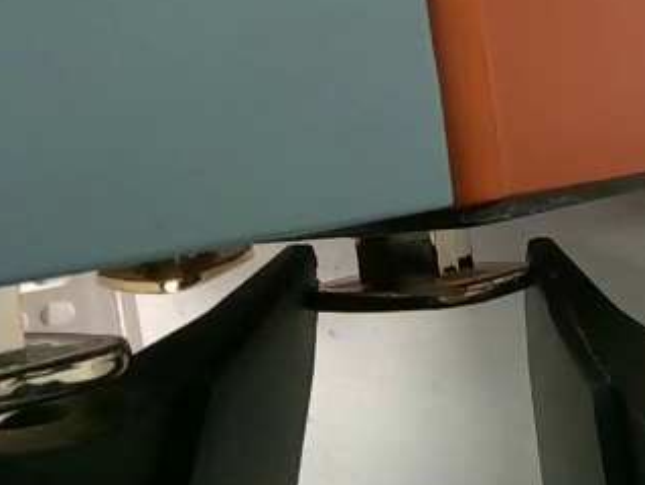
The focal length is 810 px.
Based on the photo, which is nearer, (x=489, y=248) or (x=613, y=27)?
(x=613, y=27)

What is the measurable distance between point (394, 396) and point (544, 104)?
12.3 cm

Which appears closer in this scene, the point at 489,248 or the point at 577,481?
the point at 577,481

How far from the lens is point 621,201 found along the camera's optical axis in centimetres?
14.7

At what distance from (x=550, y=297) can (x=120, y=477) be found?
0.069 meters

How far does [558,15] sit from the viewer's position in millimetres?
96

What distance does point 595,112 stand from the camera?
10.0cm

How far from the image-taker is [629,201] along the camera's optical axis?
0.145 m

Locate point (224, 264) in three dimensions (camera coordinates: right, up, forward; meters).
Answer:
(-0.022, -0.005, 0.196)

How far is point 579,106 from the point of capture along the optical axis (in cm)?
9.8

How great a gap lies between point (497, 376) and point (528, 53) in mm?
101

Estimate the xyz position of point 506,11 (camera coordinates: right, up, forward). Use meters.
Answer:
(0.021, 0.027, 0.089)

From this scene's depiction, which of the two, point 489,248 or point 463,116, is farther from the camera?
point 489,248

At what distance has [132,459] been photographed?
7.2 centimetres

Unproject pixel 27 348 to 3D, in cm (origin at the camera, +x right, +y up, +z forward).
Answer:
(-2.8, -1.0, 8.3)

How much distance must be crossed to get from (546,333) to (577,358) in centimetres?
2.5

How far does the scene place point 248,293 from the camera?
0.392ft

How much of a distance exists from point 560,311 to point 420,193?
3.7 cm

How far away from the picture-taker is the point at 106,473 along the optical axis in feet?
0.222

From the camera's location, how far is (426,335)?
0.191 m

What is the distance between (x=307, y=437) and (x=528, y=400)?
0.079 metres
